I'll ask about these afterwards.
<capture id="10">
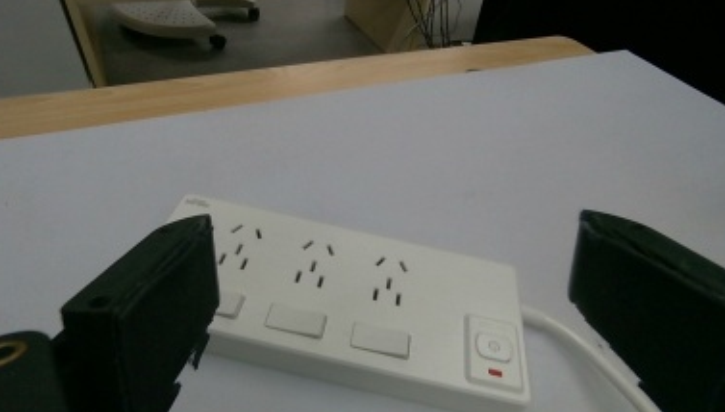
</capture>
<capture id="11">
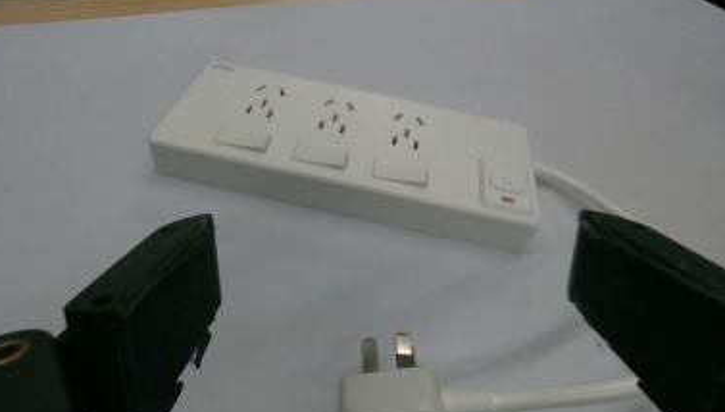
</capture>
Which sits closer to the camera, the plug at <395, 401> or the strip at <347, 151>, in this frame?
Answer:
plug
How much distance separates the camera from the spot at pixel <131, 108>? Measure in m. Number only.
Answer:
0.269
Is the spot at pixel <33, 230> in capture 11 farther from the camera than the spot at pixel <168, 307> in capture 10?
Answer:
yes
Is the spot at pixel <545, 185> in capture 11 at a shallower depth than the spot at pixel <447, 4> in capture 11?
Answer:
yes
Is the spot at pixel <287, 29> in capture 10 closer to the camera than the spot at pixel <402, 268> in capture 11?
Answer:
no
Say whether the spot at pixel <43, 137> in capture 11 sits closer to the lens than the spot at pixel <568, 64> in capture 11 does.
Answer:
yes
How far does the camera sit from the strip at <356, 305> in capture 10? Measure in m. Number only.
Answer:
0.223
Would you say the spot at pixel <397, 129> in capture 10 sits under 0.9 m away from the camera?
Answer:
yes
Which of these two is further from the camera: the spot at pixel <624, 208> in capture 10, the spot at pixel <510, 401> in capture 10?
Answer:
spot at pixel <624, 208> in capture 10
